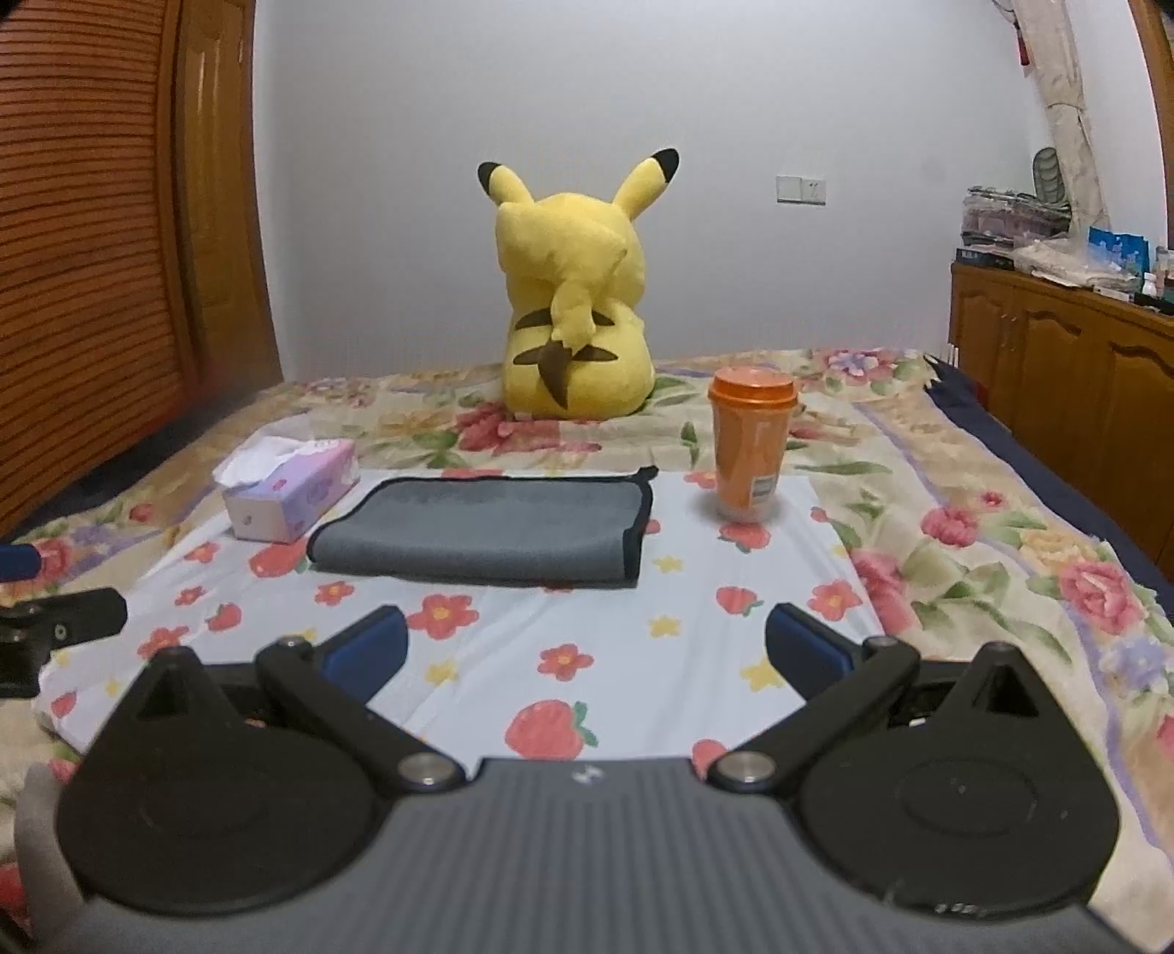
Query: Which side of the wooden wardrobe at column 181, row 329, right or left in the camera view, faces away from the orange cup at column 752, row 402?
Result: left
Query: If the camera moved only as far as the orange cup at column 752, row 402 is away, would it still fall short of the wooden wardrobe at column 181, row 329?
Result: yes
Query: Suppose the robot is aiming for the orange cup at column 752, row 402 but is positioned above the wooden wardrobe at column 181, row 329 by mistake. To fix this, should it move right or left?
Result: right
